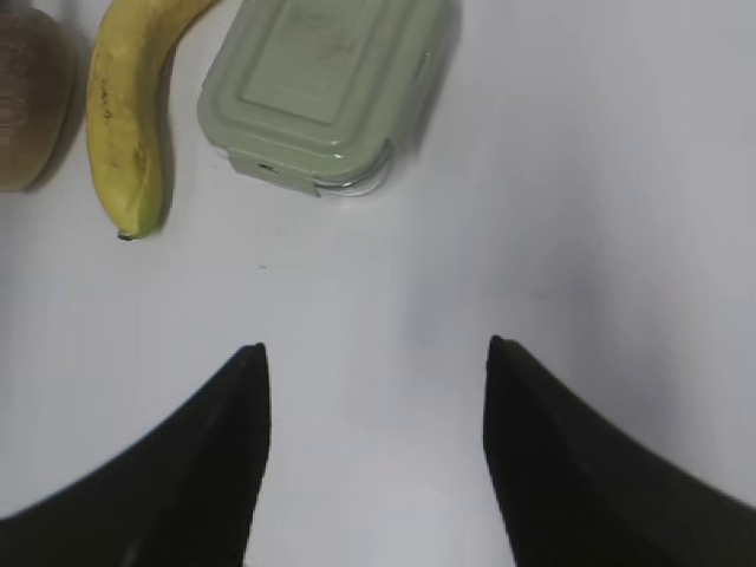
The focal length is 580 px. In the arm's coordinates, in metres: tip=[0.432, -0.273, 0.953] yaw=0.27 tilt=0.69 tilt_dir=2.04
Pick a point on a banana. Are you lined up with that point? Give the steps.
Banana: at (131, 118)
Going straight down, the gripper lands at: (426, 395)
Error right in the picture ~ -0.160 m
Error up in the picture ~ 0.153 m
Picture right, in the arm's axes = (cos(yaw), sin(yaw)) = (cos(0.27), sin(0.27)) = (0.964, 0.267)
Picture up, in the arm's axes = (-sin(yaw), cos(yaw)) = (-0.267, 0.964)
Move = error right * picture right + error up * picture up = -0.160 * (0.964, 0.267) + 0.153 * (-0.267, 0.964) = (-0.195, 0.105) m
Goal = tip + move = (0.432, -0.273) + (-0.195, 0.105) = (0.237, -0.168) m
Length of the move = sqrt((-0.195)**2 + 0.105**2) = 0.221 m
Lined up (within 0.02 m)? 0.221 >= 0.02, so no
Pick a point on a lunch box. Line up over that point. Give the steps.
Lunch box: at (325, 89)
Going straight down, the gripper lands at: (426, 395)
Error right in the picture ~ -0.042 m
Error up in the picture ~ 0.144 m
Picture right, in the arm's axes = (cos(yaw), sin(yaw)) = (cos(0.27), sin(0.27)) = (0.964, 0.267)
Picture up, in the arm's axes = (-sin(yaw), cos(yaw)) = (-0.267, 0.964)
Move = error right * picture right + error up * picture up = -0.042 * (0.964, 0.267) + 0.144 * (-0.267, 0.964) = (-0.079, 0.128) m
Goal = tip + move = (0.432, -0.273) + (-0.079, 0.128) = (0.353, -0.145) m
Length of the move = sqrt((-0.079)**2 + 0.128**2) = 0.150 m
Lined up to begin with (within 0.02 m)? 0.150 >= 0.02, so no
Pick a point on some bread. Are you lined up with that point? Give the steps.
Bread: at (30, 96)
Going straight down, the gripper lands at: (426, 395)
Error right in the picture ~ -0.214 m
Error up in the picture ~ 0.165 m
Picture right, in the arm's axes = (cos(yaw), sin(yaw)) = (cos(0.27), sin(0.27)) = (0.964, 0.267)
Picture up, in the arm's axes = (-sin(yaw), cos(yaw)) = (-0.267, 0.964)
Move = error right * picture right + error up * picture up = -0.214 * (0.964, 0.267) + 0.165 * (-0.267, 0.964) = (-0.250, 0.102) m
Goal = tip + move = (0.432, -0.273) + (-0.250, 0.102) = (0.182, -0.171) m
Length of the move = sqrt((-0.250)**2 + 0.102**2) = 0.270 m
Lined up (within 0.02 m)? 0.270 >= 0.02, so no
